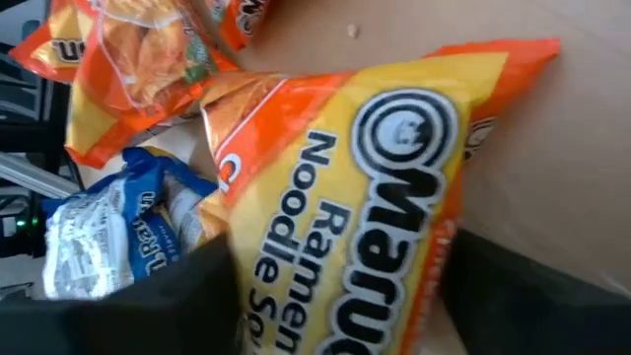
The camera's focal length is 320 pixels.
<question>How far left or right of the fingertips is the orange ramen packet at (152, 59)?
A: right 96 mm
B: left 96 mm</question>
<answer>B</answer>
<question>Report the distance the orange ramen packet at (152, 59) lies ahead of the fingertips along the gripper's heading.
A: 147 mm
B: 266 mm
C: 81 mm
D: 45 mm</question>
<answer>C</answer>
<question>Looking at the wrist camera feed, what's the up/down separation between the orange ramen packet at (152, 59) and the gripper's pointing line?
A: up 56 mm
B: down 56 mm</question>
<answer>A</answer>
